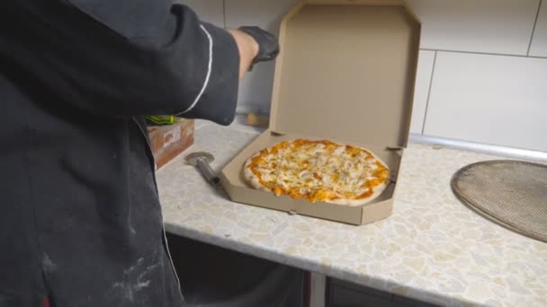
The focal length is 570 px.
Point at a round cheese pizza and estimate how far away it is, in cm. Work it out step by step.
Location: (318, 171)
Edges: (244, 166), (388, 179)
Apparent span = √((388 - 244)² + (179 - 166)²) = 145 px
Physical span ≈ 32.4 cm
Depth = focal length · physical span / apparent span = 570 · 32.4 / 145 = 127.4 cm
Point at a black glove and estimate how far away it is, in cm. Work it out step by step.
Location: (263, 44)
Edges: (252, 27), (272, 59)
Apparent span = √((272 - 252)² + (59 - 27)²) = 38 px
Physical span ≈ 6.8 cm
Depth = focal length · physical span / apparent span = 570 · 6.8 / 38 = 102.0 cm
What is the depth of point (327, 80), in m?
1.467
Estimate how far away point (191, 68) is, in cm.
79.3
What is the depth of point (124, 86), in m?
0.778
